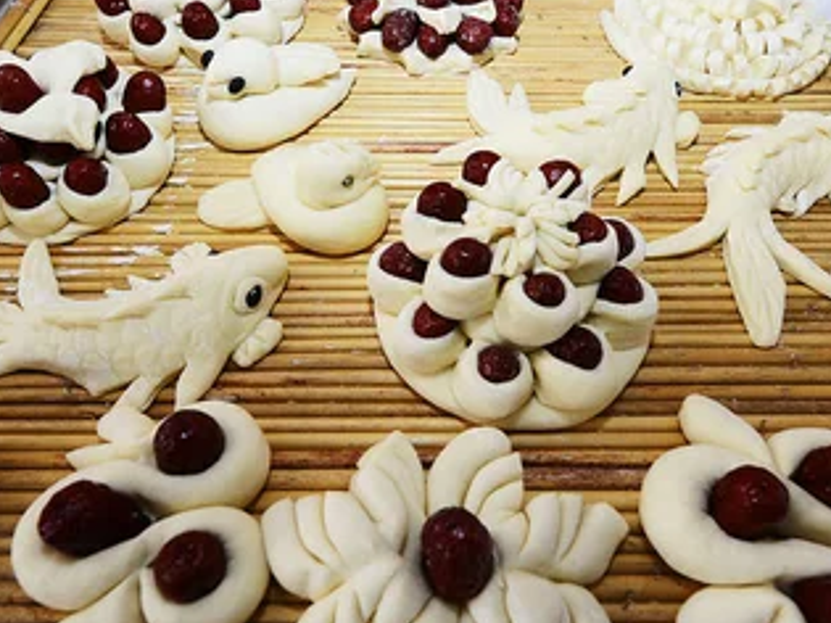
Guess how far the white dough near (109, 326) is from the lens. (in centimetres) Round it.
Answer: Roughly 43 cm.
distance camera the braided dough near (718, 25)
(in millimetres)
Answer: About 576 mm from the camera.
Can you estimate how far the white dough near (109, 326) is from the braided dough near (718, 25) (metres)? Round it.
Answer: roughly 0.37 m
